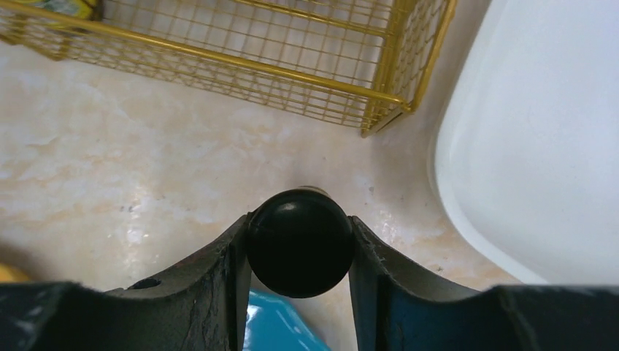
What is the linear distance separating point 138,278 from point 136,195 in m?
0.07

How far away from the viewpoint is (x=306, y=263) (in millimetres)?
120

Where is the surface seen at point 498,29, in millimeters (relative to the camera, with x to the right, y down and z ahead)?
(153, -119, 252)

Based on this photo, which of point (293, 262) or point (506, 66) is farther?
point (506, 66)

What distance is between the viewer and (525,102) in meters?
0.25

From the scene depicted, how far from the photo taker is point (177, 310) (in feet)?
0.19

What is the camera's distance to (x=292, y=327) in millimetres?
232

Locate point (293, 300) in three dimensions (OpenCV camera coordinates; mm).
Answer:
(-13, 97, 249)

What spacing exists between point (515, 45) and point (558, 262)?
0.18 metres

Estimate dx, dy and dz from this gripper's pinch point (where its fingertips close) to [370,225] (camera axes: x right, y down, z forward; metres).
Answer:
(0.052, 0.018, 0.102)

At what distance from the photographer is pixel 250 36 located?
9.95 inches

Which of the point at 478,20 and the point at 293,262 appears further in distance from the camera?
the point at 478,20

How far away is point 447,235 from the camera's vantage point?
251mm

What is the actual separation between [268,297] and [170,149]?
0.14 metres

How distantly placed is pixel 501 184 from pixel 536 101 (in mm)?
74

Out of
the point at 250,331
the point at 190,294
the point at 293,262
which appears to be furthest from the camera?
the point at 250,331

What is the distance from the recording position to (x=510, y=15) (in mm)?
252

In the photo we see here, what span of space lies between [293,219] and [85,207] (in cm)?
21.8

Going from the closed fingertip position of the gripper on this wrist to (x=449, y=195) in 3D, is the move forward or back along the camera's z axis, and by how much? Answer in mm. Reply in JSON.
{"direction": "forward", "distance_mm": 23}

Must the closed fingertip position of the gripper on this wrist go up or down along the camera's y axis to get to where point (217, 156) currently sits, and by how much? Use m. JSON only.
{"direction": "up", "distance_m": 0.038}

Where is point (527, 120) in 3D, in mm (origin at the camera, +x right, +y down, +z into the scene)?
(176, -46, 252)

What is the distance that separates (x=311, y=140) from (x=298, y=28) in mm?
91

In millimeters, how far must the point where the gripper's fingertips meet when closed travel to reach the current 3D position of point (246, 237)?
33

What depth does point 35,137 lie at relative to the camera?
0.25m

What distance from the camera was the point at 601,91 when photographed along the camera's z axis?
0.25 m

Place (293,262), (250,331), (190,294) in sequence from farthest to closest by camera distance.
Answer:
1. (250,331)
2. (293,262)
3. (190,294)
